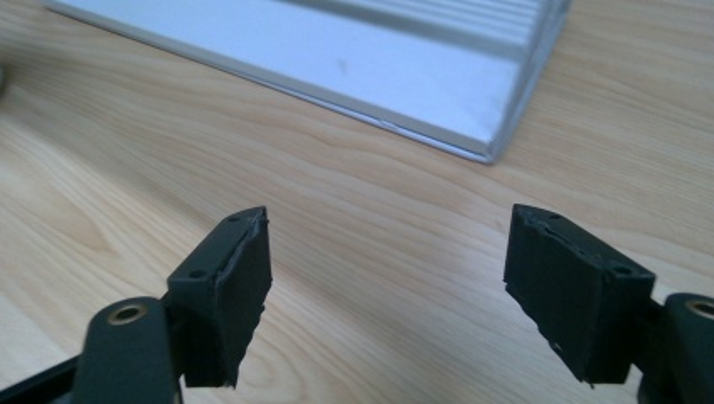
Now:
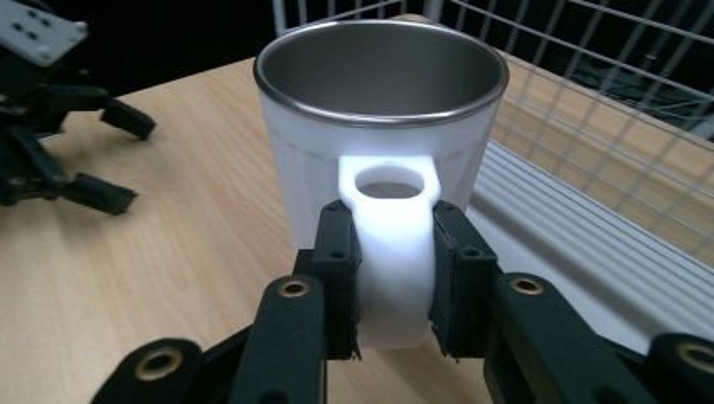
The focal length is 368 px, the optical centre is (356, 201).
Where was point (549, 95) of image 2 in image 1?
out of view
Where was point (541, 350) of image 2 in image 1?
on the gripper
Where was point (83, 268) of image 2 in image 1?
out of view
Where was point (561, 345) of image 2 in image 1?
on the gripper
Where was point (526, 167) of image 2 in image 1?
out of view
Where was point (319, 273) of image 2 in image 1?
on the gripper
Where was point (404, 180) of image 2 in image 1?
out of view
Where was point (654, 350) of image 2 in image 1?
on the gripper
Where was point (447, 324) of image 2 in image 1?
on the gripper
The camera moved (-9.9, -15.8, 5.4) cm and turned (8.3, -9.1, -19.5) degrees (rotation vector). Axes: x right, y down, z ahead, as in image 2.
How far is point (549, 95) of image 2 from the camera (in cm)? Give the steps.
Same point in image 1: out of view, so can't triangulate
Depth by eye ≈ 41.2 cm
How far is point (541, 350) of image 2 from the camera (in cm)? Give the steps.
Same point in image 1: it moves with the camera, so can't triangulate
Depth by eye ≈ 5.2 cm
